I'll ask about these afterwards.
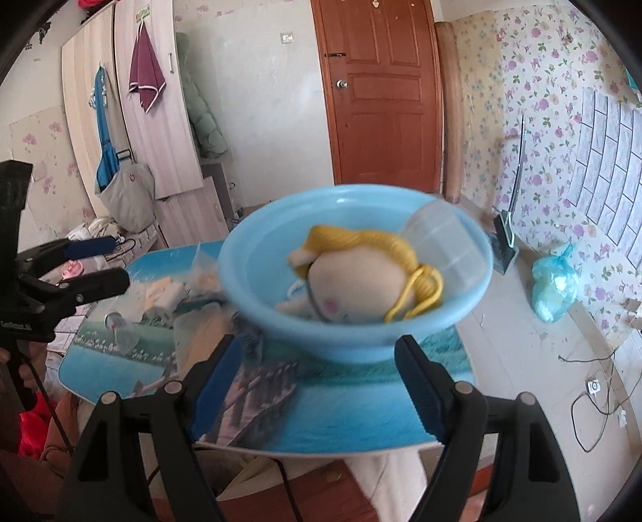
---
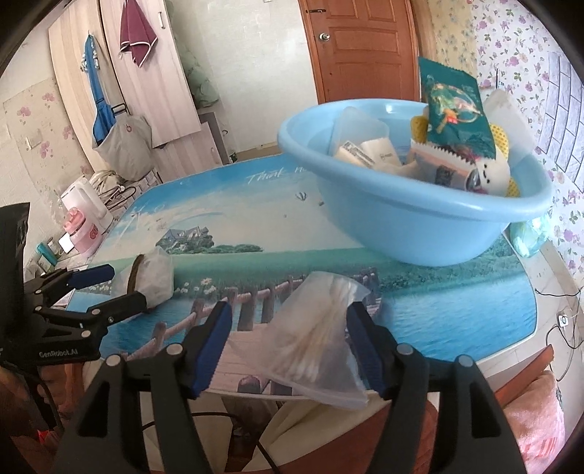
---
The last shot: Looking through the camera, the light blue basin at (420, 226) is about 11 cm away.
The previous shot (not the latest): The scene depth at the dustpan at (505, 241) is 105 cm.
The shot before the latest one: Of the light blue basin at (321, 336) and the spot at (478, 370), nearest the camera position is the light blue basin at (321, 336).
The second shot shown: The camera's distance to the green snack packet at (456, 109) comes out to 10 cm.
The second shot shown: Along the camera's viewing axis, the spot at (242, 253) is 21 cm out.
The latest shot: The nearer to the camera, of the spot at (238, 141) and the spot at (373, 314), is the spot at (373, 314).
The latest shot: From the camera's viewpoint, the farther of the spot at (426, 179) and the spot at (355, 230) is the spot at (355, 230).
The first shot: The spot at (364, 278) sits 15 cm from the camera.
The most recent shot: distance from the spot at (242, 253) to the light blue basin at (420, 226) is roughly 16 cm
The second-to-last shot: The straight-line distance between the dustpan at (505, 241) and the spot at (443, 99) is 117 cm.
